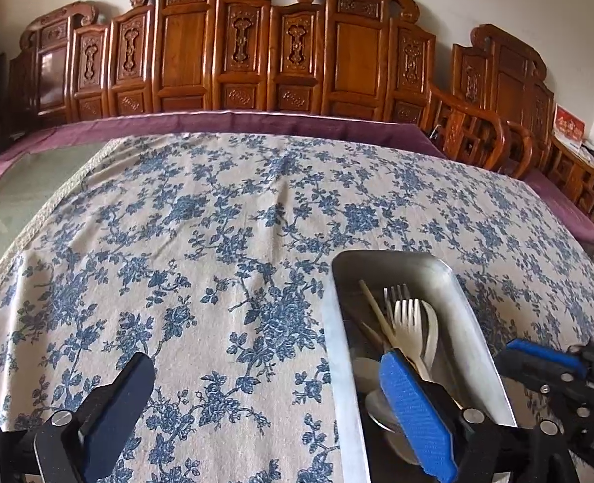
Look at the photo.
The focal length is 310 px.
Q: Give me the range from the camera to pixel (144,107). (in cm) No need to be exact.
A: 112
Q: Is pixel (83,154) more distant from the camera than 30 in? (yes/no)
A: no
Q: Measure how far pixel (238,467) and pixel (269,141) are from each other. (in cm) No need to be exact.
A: 56
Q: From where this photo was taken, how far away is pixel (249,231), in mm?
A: 362
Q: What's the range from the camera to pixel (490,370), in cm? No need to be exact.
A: 19
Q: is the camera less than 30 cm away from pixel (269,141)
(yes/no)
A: no
